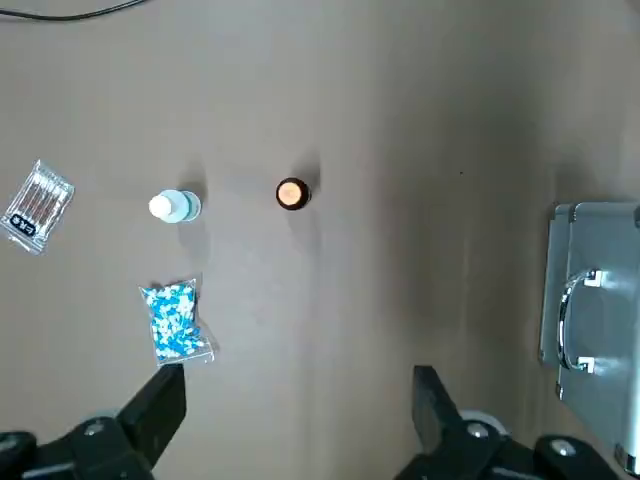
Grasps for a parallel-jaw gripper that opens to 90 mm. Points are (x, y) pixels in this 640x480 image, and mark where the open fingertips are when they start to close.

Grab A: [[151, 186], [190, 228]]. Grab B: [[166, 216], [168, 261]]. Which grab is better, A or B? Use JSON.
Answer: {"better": "A", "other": "finger_hits_object"}

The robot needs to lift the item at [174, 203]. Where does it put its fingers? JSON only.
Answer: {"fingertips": [[173, 183], [174, 229]]}

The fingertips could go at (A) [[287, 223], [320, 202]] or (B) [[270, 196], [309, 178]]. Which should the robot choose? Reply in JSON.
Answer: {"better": "B", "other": "slips"}

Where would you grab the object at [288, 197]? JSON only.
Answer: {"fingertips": [[288, 214], [301, 174]]}

